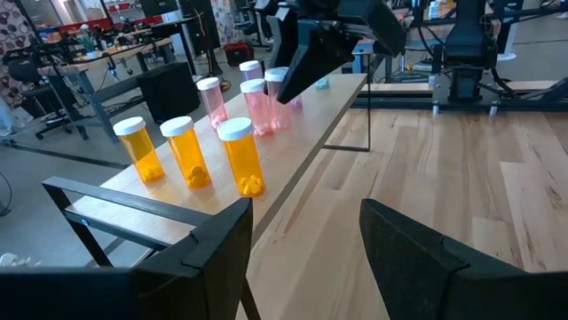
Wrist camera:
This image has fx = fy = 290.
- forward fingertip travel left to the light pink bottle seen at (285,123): 24 cm
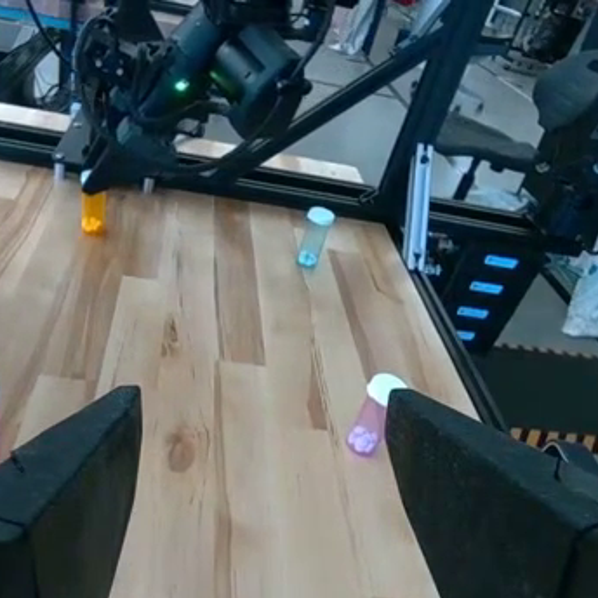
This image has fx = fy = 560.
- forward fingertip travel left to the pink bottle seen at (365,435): 26 cm
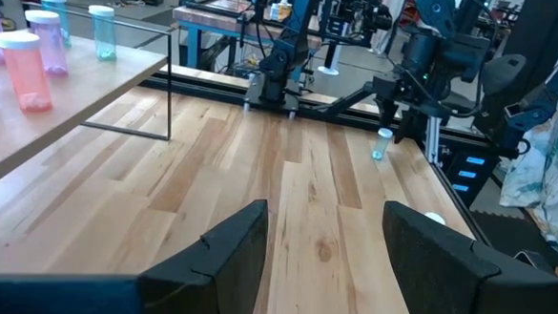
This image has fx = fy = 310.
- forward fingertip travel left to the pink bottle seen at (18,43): 17 cm
